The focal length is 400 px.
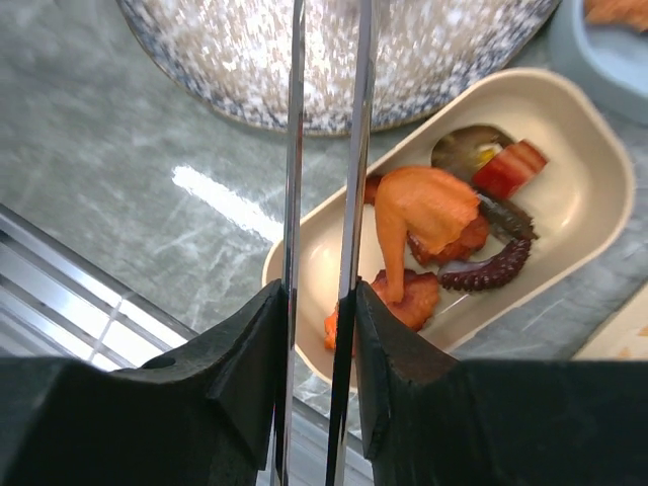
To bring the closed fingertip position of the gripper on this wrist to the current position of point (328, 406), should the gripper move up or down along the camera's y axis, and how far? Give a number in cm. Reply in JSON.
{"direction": "down", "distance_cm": 9.2}

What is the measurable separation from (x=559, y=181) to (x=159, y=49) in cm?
24.4

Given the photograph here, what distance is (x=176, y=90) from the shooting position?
0.845 ft

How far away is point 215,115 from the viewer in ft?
0.84

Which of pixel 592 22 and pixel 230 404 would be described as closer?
pixel 230 404

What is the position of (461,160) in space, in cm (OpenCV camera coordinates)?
(7.2, -4.5, 22.1)

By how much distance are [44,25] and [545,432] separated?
13.93 inches

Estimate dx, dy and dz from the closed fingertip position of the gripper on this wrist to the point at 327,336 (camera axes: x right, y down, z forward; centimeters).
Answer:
(0.3, 3.9, 9.1)

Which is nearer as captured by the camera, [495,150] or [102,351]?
[495,150]

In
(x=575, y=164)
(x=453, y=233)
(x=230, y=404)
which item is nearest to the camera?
(x=230, y=404)

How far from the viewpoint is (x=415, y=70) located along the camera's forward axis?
224 mm

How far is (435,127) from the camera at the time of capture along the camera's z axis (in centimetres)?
20.9

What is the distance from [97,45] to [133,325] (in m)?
0.19

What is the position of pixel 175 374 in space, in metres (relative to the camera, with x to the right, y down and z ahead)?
(-0.025, 0.022, 0.064)

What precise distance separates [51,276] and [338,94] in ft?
0.79

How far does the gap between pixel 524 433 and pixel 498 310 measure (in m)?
0.19

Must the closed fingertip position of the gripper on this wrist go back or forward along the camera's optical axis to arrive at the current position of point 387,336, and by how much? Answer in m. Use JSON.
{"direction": "back", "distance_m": 0.058}

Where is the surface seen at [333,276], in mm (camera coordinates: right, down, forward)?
(1, 23, 250)

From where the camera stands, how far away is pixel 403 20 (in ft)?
0.73

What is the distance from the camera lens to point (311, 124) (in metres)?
0.23

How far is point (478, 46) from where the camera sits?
0.22 m

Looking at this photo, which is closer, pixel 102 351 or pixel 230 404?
pixel 230 404

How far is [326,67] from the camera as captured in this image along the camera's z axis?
23.3cm

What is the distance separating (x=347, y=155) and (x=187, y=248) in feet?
0.41

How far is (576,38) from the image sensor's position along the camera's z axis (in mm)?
184

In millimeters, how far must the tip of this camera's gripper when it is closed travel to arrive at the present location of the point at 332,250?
100

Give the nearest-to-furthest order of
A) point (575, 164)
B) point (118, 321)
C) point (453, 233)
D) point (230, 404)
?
1. point (230, 404)
2. point (453, 233)
3. point (575, 164)
4. point (118, 321)
